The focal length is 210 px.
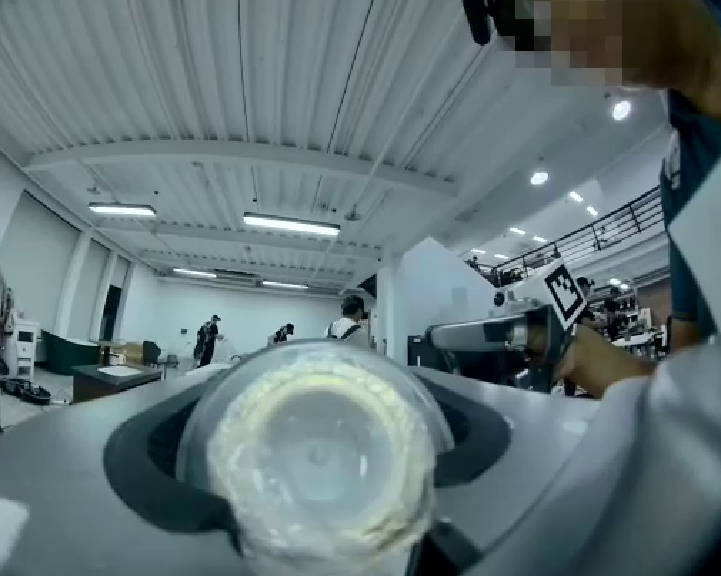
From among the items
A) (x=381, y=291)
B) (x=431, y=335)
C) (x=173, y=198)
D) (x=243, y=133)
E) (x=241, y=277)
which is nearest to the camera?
(x=431, y=335)

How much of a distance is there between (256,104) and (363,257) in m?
2.921

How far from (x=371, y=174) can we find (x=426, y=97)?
0.782m

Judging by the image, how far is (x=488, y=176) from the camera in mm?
1776

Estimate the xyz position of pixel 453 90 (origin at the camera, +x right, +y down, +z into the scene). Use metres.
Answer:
(0.754, -1.422, 1.198)

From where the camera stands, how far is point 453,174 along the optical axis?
2.109 metres

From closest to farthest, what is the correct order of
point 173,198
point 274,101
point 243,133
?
point 274,101, point 243,133, point 173,198

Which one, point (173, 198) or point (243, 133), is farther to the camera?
point (173, 198)

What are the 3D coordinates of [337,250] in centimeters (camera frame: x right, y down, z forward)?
(-39.3, -66.4, 371.1)

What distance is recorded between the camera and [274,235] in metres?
3.349

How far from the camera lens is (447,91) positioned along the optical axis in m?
1.216

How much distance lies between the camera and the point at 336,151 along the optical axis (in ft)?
5.823

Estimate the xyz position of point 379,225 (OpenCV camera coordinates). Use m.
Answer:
(0.292, -0.927, 3.167)

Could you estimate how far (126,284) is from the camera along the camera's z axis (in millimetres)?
3485

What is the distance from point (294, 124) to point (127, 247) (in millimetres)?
5091

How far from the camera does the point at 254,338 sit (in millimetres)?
5224

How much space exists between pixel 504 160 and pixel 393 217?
1.601m

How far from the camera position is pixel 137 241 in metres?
3.150

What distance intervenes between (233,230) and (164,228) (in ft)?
4.244

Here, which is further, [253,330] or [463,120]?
[253,330]

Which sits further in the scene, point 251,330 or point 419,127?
point 251,330

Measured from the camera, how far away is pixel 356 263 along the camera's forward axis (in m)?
4.666

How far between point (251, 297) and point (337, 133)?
4987 millimetres
